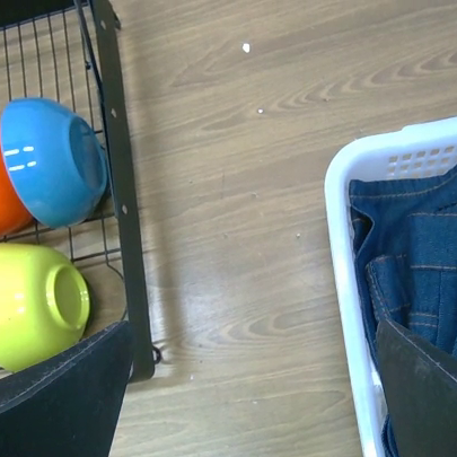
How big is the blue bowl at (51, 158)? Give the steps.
Real size ≈ 10.8 cm
Opposite edges: (28, 99), (81, 221)
Size in the image = √((81 − 28)² + (221 − 99)²) = 133 px
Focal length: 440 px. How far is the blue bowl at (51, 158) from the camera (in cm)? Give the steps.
Distance = focal length × real size ÷ size in the image = 440 × 10.8 ÷ 133 = 35.7 cm
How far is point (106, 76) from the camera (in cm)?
41.1
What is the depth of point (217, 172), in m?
0.446
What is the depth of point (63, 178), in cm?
36.3
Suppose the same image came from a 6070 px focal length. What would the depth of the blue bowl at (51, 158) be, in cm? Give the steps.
Distance = focal length × real size ÷ size in the image = 6070 × 10.8 ÷ 133 = 492.9 cm
